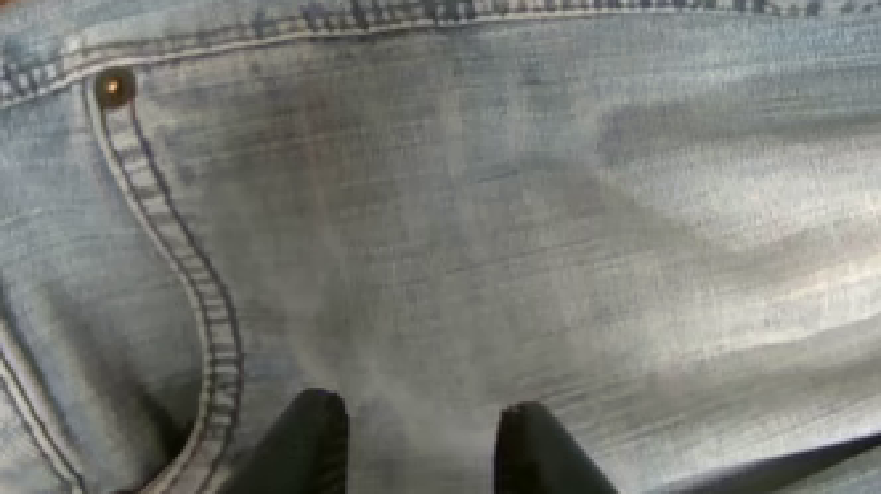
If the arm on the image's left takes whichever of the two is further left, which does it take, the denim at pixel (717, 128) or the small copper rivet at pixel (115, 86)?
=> the small copper rivet
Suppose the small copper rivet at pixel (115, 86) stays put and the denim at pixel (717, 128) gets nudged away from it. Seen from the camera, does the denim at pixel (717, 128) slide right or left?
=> right
